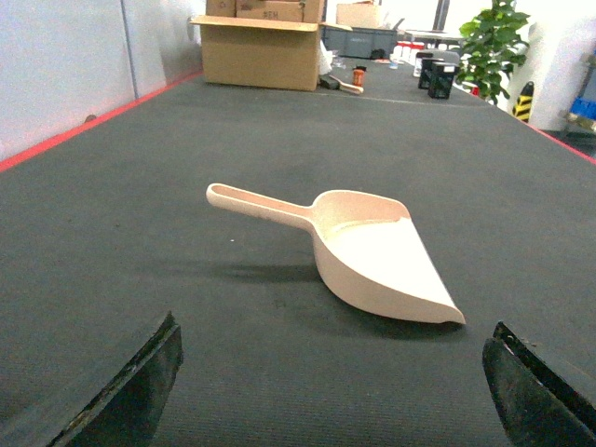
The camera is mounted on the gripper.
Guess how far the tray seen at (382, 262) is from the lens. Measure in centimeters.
49.5 centimeters

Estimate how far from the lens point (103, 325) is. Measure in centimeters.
37.6 centimeters

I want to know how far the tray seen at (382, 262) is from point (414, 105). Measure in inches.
44.9 inches

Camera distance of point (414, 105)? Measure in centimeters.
145.3 centimeters

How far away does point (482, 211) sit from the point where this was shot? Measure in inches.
26.1 inches

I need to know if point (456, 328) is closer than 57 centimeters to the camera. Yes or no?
yes

